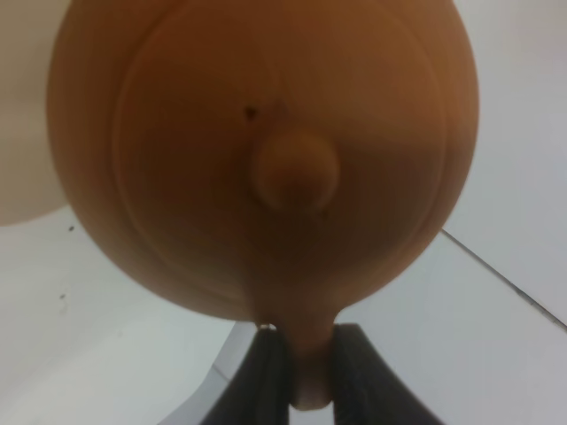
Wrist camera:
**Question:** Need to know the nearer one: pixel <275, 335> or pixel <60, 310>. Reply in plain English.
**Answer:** Between pixel <275, 335> and pixel <60, 310>, the one that comes first in depth is pixel <275, 335>.

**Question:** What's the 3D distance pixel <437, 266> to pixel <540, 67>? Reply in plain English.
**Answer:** The real-world distance between pixel <437, 266> and pixel <540, 67> is approximately 7.5 inches.

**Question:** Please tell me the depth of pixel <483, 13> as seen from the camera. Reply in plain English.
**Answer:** The camera is separated from pixel <483, 13> by 16.1 inches.

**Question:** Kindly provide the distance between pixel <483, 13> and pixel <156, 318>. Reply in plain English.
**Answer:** The real-world distance between pixel <483, 13> and pixel <156, 318> is approximately 13.5 inches.

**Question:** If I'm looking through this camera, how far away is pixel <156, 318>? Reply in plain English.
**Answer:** Relative to the camera, pixel <156, 318> sits at a depth of 16.9 inches.

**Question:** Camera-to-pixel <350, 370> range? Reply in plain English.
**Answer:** Seen from the camera, pixel <350, 370> lies at a depth of 3.7 inches.

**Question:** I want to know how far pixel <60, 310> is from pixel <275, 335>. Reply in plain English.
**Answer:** Pixel <275, 335> lies at a distance from pixel <60, 310> of about 9.4 inches.

